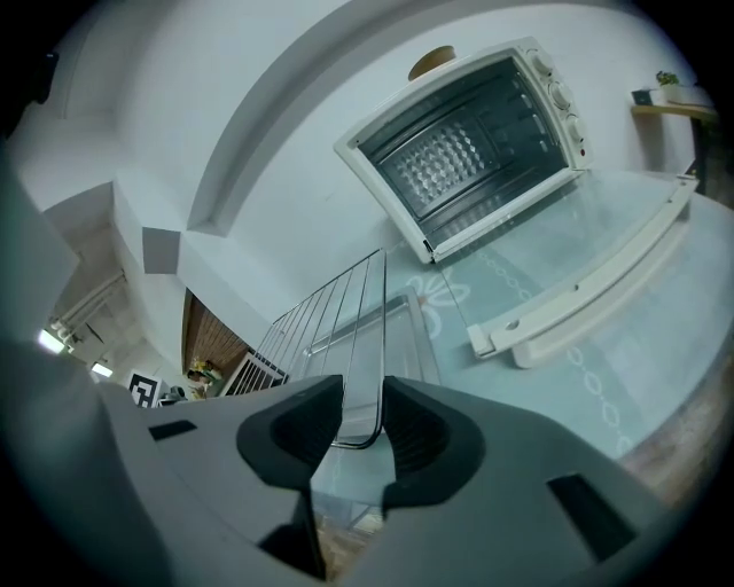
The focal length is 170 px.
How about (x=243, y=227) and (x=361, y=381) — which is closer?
(x=361, y=381)

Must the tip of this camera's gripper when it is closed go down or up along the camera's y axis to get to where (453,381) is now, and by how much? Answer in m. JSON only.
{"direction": "down", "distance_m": 0.032}

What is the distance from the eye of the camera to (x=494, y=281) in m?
0.187

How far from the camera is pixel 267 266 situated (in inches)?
32.23

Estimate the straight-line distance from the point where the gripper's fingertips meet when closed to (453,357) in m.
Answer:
0.113

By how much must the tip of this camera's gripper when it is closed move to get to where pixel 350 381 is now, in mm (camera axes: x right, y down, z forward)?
(-15, 80, 133)

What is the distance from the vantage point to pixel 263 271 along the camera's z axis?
33.12 inches

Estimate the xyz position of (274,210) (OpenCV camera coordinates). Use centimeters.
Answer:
(-38.5, -34.4, 65.0)

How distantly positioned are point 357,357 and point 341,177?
0.591m

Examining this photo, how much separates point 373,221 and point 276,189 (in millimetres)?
415

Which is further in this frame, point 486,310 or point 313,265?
point 313,265

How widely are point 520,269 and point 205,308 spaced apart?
6.032ft

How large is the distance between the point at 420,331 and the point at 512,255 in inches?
6.51

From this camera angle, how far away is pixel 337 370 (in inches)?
10.94

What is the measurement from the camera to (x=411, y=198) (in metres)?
0.453

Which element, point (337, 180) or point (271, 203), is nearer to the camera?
point (337, 180)

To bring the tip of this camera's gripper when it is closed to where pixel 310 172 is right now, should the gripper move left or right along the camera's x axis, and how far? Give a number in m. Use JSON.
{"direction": "left", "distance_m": 0.196}

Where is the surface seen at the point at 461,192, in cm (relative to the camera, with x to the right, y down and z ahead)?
(25.8, -26.6, 39.3)

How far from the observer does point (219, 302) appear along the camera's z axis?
787 mm

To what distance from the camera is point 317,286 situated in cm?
83.9

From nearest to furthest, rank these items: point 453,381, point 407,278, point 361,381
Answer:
point 453,381 → point 361,381 → point 407,278

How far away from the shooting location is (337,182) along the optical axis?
1.851 ft

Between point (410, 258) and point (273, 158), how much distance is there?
64.6 cm

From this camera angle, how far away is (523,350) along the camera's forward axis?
0.098 m

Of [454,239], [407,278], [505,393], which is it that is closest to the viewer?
[505,393]

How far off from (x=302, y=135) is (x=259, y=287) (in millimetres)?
722

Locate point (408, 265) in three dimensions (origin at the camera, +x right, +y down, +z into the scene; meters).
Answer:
(0.099, -0.059, 0.387)
